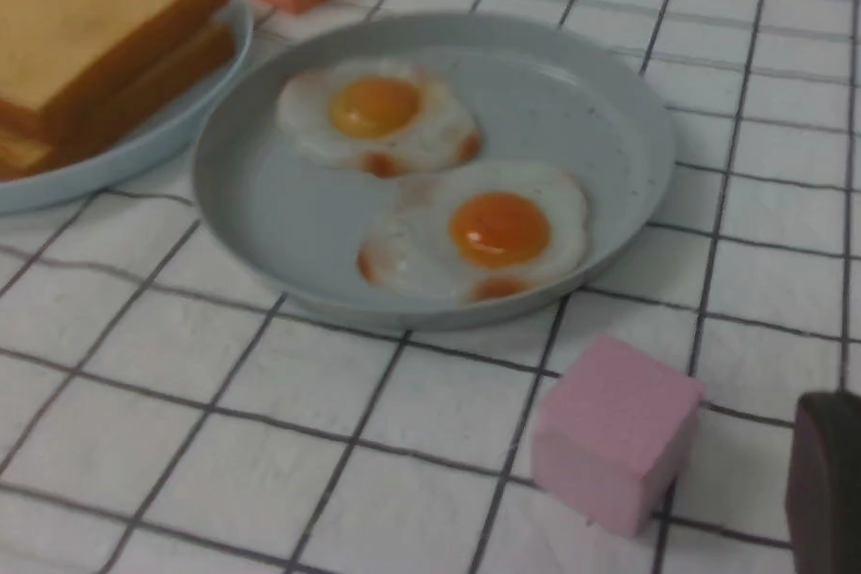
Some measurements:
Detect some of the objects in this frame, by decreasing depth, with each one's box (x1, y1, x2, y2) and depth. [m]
- gray plate: [192, 14, 675, 329], 0.390 m
- fried egg: [276, 58, 480, 177], 0.360 m
- fried egg: [357, 161, 589, 304], 0.313 m
- pink cube: [532, 335, 703, 538], 0.228 m

